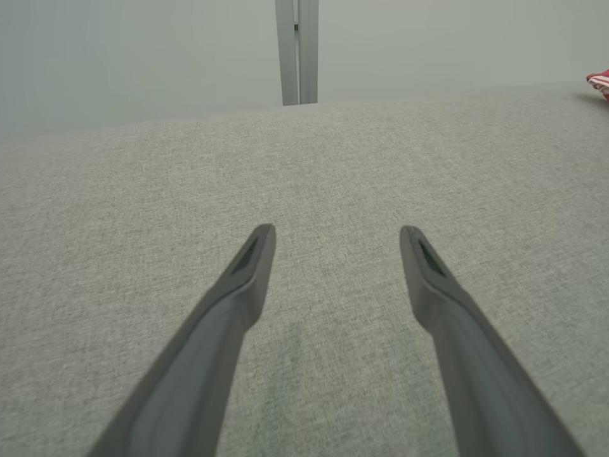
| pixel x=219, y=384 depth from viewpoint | 6.8 cm |
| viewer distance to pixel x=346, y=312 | 14.4 cm |
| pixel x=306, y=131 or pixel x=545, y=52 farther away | pixel x=545, y=52 |
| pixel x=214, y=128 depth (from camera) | 29.8 cm |
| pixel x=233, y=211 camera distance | 19.7 cm |
